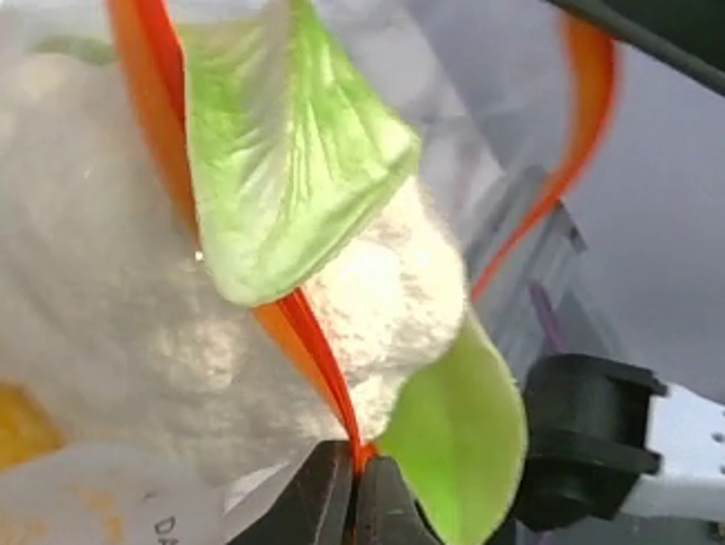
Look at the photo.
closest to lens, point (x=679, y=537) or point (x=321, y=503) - Point (x=321, y=503)
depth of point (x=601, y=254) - 77.0cm
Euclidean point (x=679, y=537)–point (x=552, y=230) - 32.5cm
